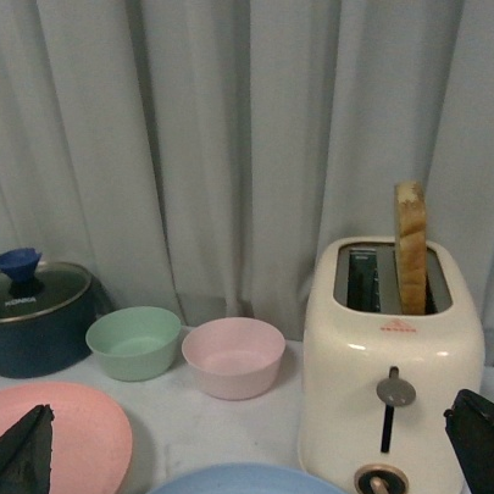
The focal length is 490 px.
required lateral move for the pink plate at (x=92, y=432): left
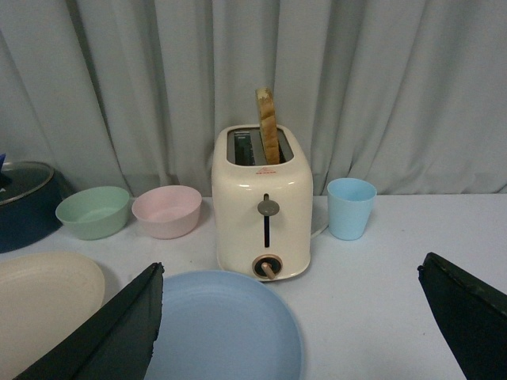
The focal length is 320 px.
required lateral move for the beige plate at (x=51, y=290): left
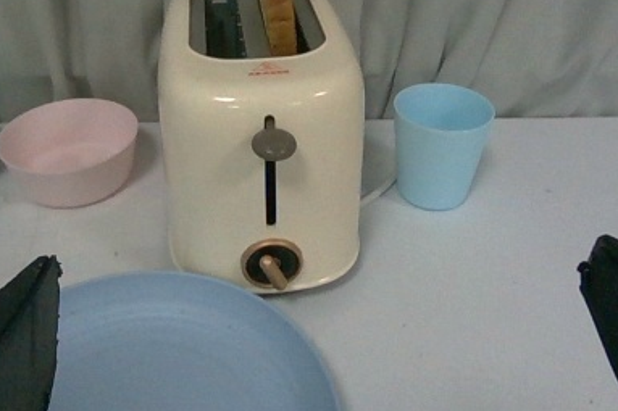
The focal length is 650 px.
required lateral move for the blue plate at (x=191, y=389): left
